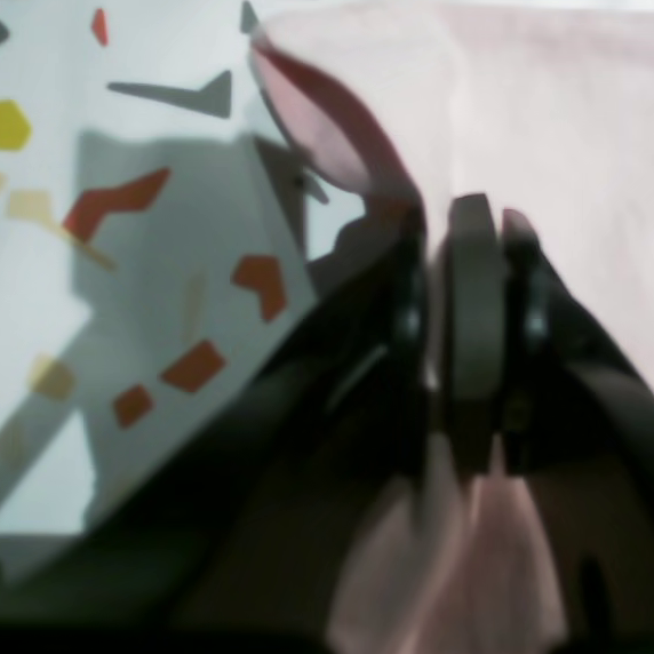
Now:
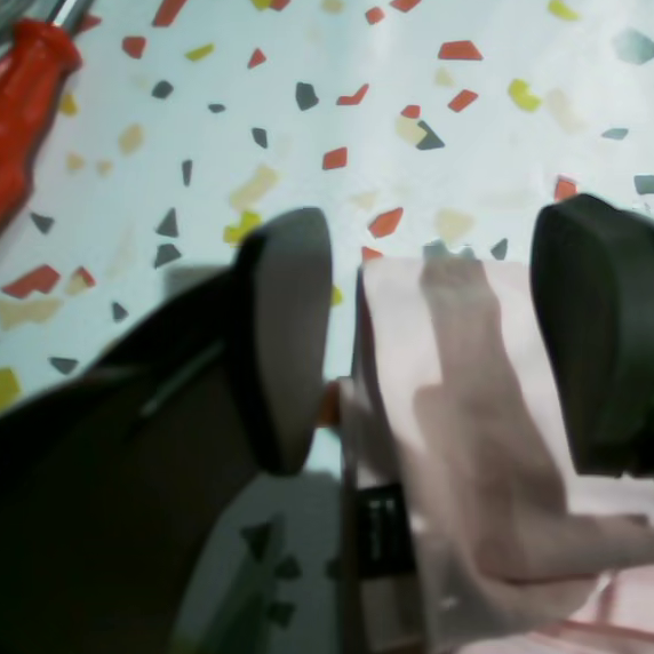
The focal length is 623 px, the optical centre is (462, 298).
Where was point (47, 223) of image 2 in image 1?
out of view
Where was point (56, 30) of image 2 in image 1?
out of view
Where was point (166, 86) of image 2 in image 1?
out of view
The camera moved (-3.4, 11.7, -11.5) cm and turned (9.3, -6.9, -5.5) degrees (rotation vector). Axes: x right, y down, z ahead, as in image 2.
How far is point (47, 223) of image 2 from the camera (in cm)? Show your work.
Match in image 1: out of view, so can't triangulate
Depth by eye: about 19.8 cm
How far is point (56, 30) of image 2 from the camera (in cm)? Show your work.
Match in image 1: out of view, so can't triangulate
Depth by eye: about 20.1 cm
